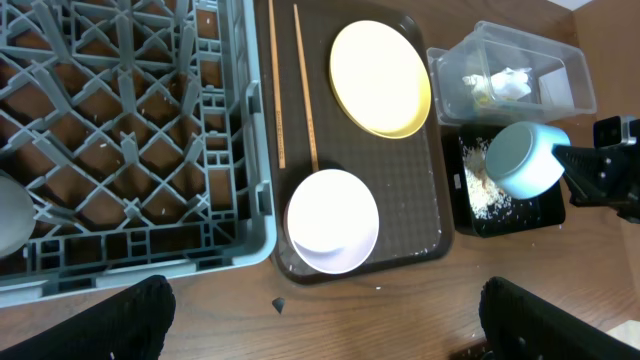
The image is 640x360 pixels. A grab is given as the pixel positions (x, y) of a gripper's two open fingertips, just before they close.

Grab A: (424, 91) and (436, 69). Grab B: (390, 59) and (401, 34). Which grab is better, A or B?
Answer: B

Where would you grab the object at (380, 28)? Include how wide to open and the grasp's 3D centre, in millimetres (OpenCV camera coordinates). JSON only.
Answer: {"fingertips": [[343, 22], [358, 45]], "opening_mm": 40, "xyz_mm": [43, -219, 484]}

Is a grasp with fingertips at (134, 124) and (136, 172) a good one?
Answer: Yes

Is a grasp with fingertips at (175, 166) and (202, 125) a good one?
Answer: Yes

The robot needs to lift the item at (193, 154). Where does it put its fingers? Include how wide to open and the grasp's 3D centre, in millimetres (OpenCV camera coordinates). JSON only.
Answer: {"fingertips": [[105, 143], [200, 193]], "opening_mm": 87, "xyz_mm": [-147, -10, 285]}

